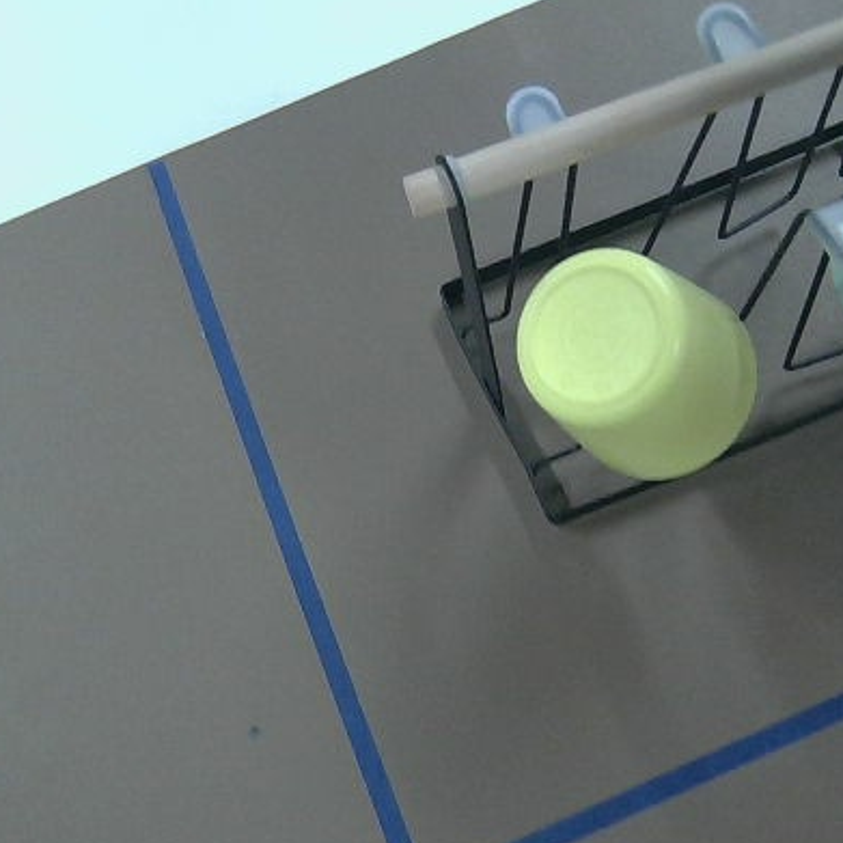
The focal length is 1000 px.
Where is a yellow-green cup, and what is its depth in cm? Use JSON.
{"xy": [634, 356], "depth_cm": 31.7}
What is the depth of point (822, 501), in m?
0.46
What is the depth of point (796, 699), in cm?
43.5
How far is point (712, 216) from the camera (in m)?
0.51
